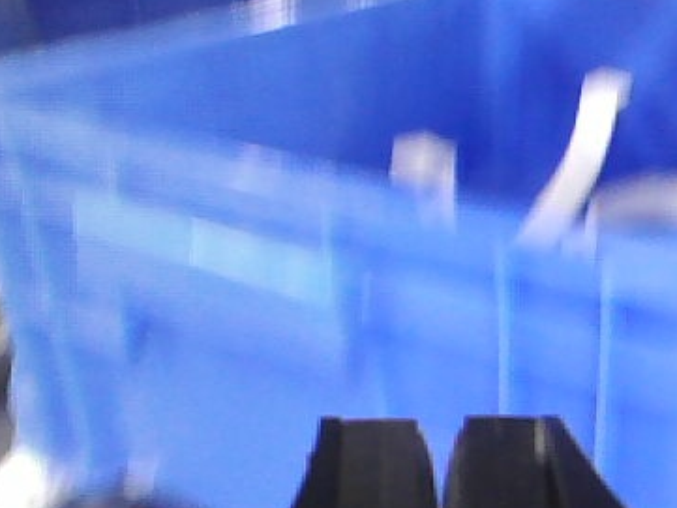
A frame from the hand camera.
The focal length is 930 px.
Q: How much farther away does the point at (x=68, y=458) sit than the point at (x=634, y=463), in inches? Reply in plain English.
A: by 5.9 inches
Q: Distance from the point at (x=68, y=458) to the point at (x=332, y=482), in inches? Reply in plain English.
A: Estimated: 12.3 inches.
Q: Report the depth value at the point at (x=51, y=252). [inches] Reply in plain English.
A: Around 13.1 inches.
Q: Give the depth of the point at (x=10, y=53) relative to the camera. [inches] Reply in plain English.
A: It's 20.2 inches away.
Q: Compute the depth of the point at (x=387, y=32) in camera coordinates. [inches] Reply in plain English.
A: The depth is 21.8 inches.
Q: Estimate how far from the lens the point at (x=87, y=218) is. [inches] Reply in plain English.
A: 12.4 inches or so.
